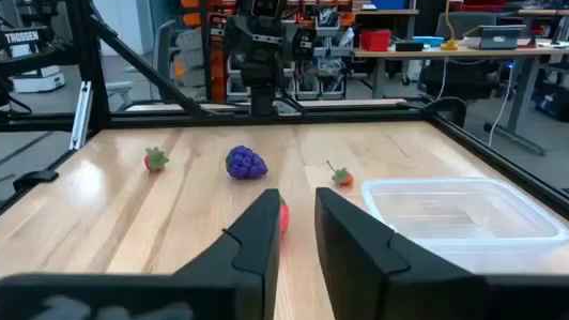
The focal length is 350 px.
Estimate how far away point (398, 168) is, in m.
0.559
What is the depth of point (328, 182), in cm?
52.2
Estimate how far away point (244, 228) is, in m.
0.076
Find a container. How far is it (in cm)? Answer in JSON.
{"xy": [375, 39], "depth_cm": 240.3}
